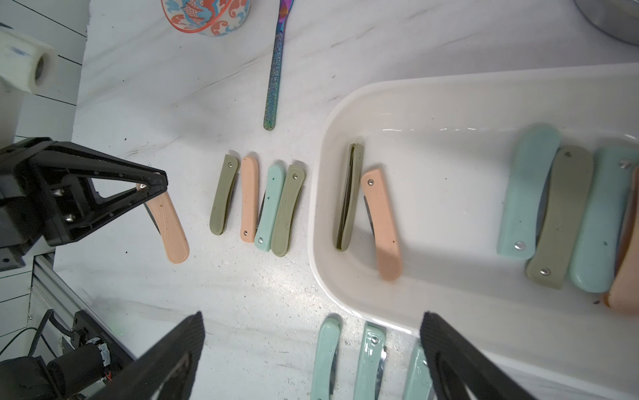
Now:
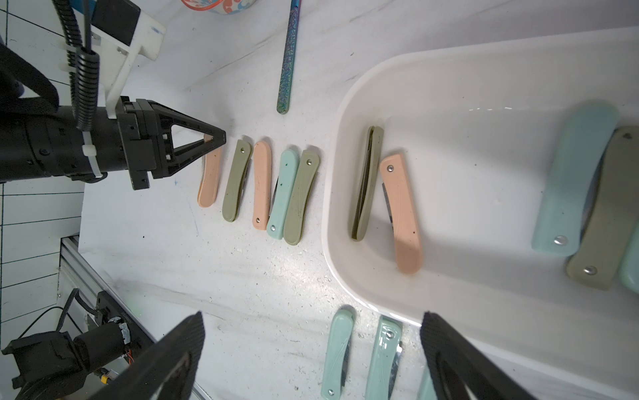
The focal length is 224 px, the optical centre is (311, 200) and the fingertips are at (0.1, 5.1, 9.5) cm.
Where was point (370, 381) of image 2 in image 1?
[357, 387]
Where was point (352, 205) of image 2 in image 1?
[336, 217]
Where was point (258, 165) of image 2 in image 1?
[245, 179]
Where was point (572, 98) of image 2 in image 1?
[523, 120]
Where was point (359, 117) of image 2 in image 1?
[341, 135]
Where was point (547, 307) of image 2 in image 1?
[512, 307]
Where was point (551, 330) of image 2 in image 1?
[516, 327]
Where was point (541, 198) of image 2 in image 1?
[502, 208]
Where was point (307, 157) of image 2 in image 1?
[293, 172]
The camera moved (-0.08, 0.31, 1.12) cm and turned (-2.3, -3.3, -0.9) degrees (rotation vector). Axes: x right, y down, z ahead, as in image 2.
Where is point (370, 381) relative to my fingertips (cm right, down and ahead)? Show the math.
Match in image 1: (357, 387)
Lens distortion: small
Corrected for the turn = (357, 387) rotated by (2.3, 3.3, 0.9) degrees = (366, 375)
Parallax in y = 375 - 381 = -6 px, too small to triangulate
Depth: about 22.1 cm
Right of the camera: about 5.8 cm
Down from the camera: about 16.7 cm
Offset = (right, down, depth) - fingertips = (5.8, 16.7, 22.1) - (0.1, 5.1, 9.5) = (5.7, 11.6, 12.6) cm
Would closing now pinch that exact spot? no
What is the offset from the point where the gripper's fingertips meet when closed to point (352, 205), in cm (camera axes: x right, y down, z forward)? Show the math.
Match in image 1: (336, 217)
Lens distortion: small
Corrected for the turn = (336, 217) rotated by (2.3, 3.3, 0.9) degrees = (349, 209)
Parallax in y = 209 - 205 = 4 px, too small to triangulate
Depth: about 21.5 cm
Right of the camera = (x - centre x) * depth / focal length = (352 - 311) * 21.5 / 224 = 3.9 cm
Down from the camera = (y - centre y) * depth / focal length = (205 - 200) * 21.5 / 224 = 0.5 cm
Offset = (right, down, depth) - fingertips = (3.9, 0.5, 21.5) - (0.1, 5.1, 9.5) = (3.8, -4.6, 12.0) cm
Would closing now pinch that exact spot? no
